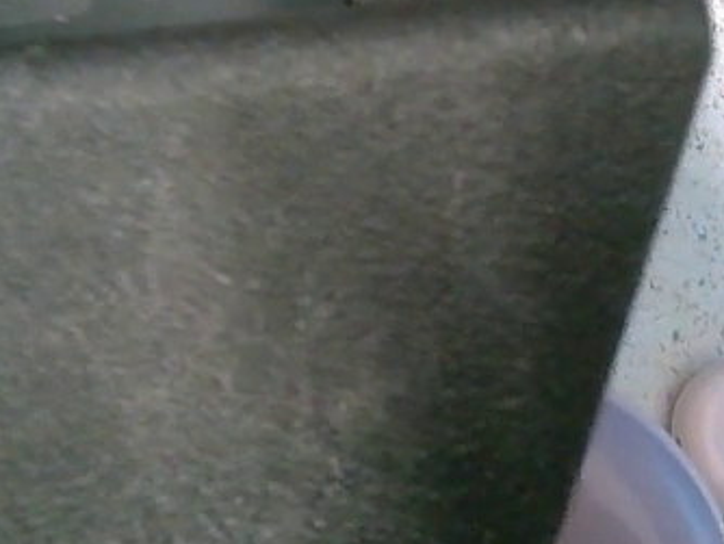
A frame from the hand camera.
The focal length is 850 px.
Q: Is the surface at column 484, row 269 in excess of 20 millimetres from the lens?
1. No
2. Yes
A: 2.
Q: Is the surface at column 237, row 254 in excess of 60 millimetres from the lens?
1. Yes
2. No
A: 2.
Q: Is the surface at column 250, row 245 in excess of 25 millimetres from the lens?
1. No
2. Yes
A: 2.
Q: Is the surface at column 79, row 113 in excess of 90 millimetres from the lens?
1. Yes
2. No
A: 2.
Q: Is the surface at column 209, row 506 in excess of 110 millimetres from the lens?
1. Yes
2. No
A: 2.
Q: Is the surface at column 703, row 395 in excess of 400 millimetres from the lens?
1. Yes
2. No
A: 2.
